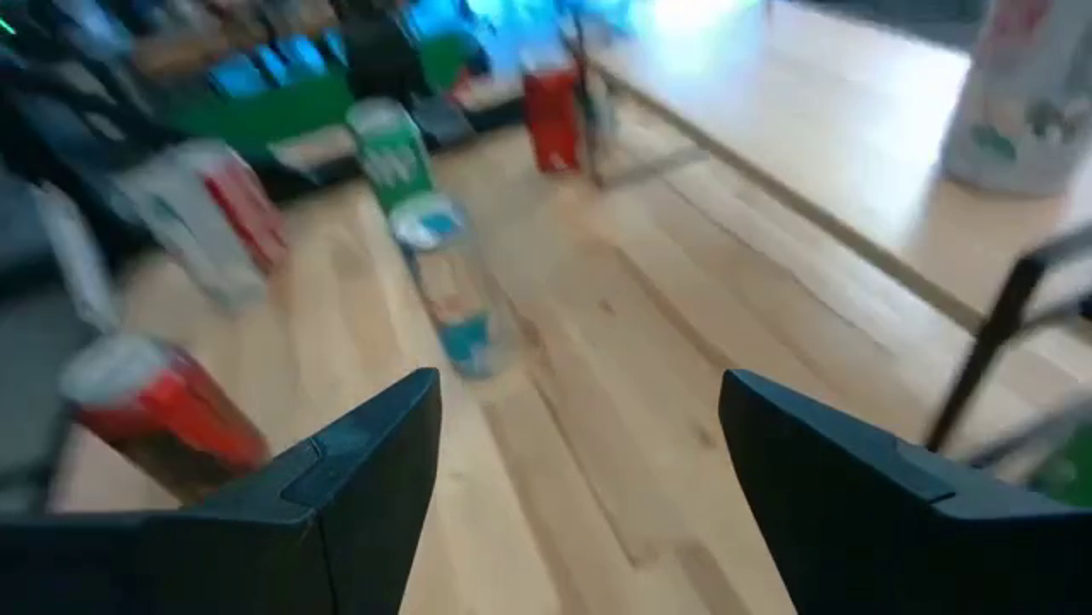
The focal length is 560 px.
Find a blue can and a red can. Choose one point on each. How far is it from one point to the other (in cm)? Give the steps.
Blue can: pixel (430, 229), depth ≈ 34.6 cm
Red can: pixel (551, 77), depth ≈ 55.3 cm
Gap across the image ≈ 19.5 cm
Depth gap = 55.3 - 34.6 = 20.7 cm
Total distance = √(gap across the image² + depth gap²) = √(19.5² + 20.7²) = 28.4 cm
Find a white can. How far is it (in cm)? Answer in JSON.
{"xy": [1021, 122], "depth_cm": 24.5}
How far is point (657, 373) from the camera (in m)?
0.406
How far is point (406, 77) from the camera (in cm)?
65.0
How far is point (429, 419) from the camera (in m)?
0.095
